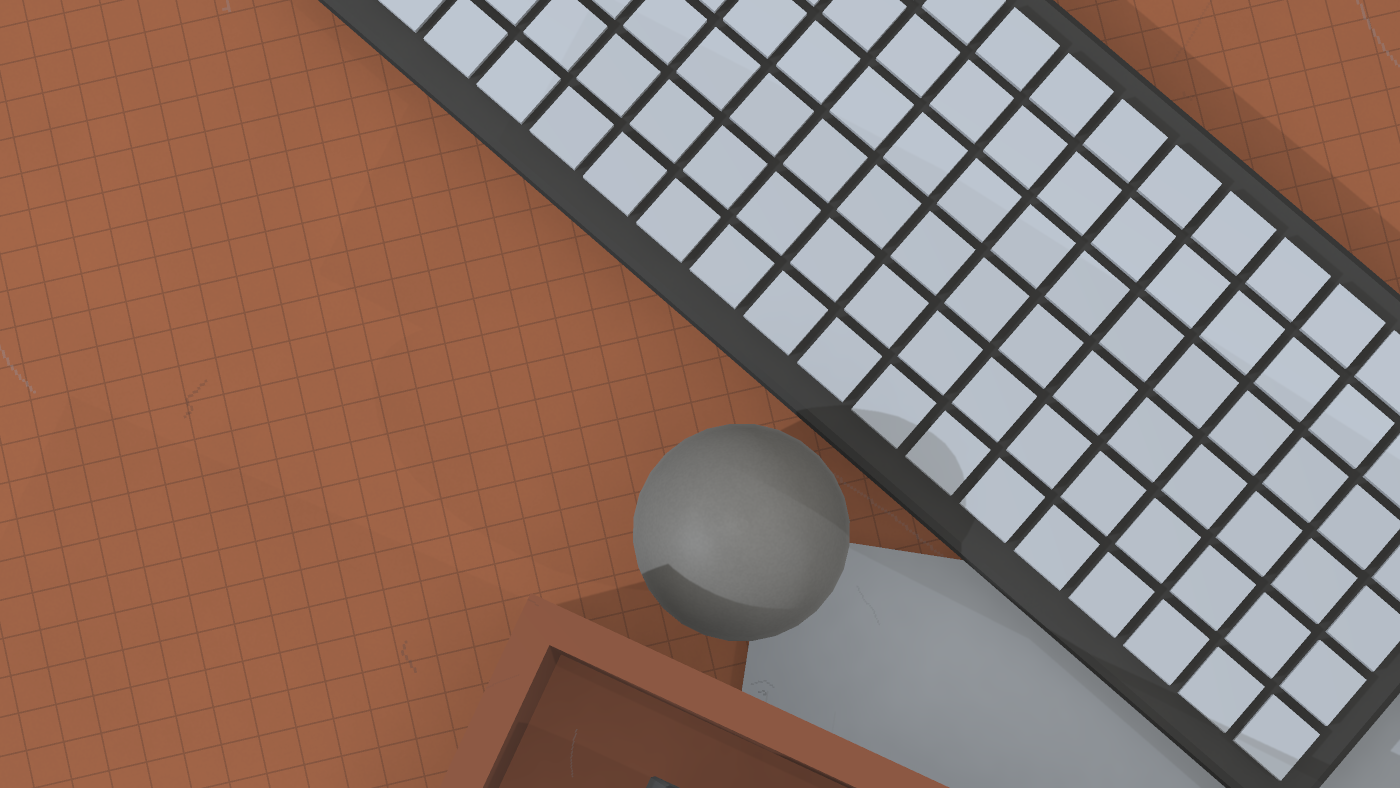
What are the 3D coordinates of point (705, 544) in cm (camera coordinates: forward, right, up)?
(86.3, 0.1, -3.8)

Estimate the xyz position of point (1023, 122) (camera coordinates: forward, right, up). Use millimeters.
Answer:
(913, 87, 73)

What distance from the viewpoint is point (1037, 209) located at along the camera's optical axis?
913mm

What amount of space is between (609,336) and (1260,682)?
19.7 cm

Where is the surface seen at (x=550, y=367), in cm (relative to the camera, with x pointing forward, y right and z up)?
(92.5, -4.1, 0.7)

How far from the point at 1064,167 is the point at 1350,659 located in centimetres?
15.1

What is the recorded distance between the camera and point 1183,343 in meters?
0.91

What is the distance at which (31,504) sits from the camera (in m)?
0.92

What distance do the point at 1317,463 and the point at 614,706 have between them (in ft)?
0.65

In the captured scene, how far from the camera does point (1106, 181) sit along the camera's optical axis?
0.91 m

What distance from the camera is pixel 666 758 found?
35.76 inches

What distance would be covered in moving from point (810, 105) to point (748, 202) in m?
0.03

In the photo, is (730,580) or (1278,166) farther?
(1278,166)

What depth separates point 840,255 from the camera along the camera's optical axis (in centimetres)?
90.9

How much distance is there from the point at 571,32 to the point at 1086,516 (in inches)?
7.43

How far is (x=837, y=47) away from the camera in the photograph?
3.002ft

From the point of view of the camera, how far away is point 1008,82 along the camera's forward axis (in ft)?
3.01

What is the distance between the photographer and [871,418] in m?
0.90

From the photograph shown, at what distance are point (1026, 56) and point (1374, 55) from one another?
0.326 ft
